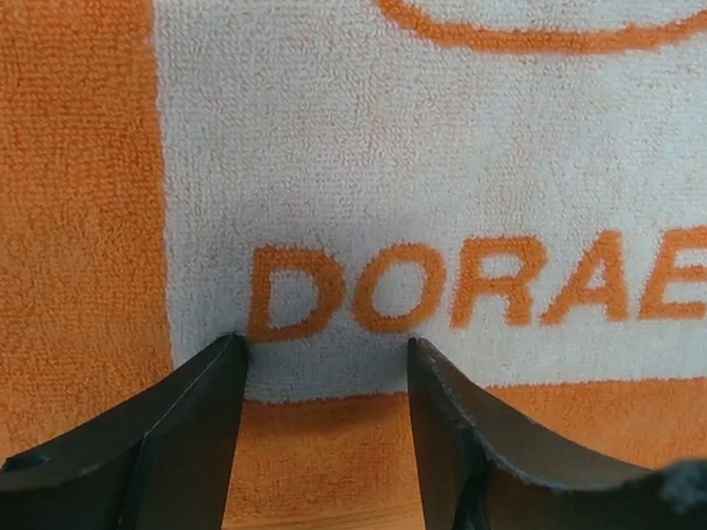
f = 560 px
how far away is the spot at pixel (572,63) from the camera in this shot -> 130 millimeters from the camera.
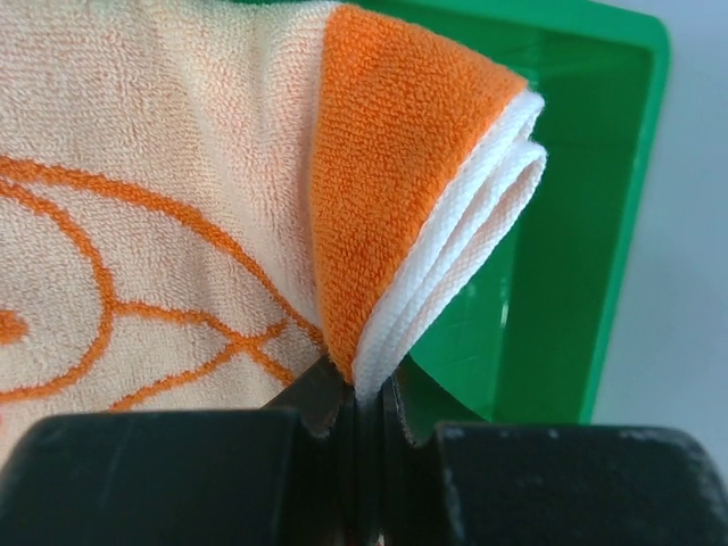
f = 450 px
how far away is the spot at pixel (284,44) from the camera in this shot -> 114 millimeters from the camera.
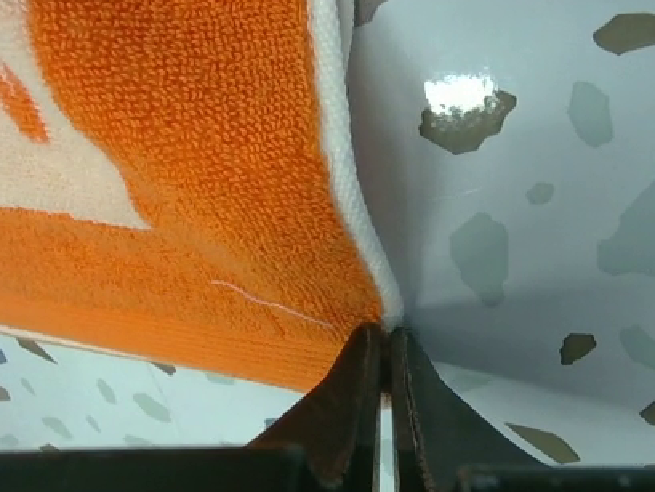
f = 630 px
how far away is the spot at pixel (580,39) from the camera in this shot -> 99 millimeters from the camera.
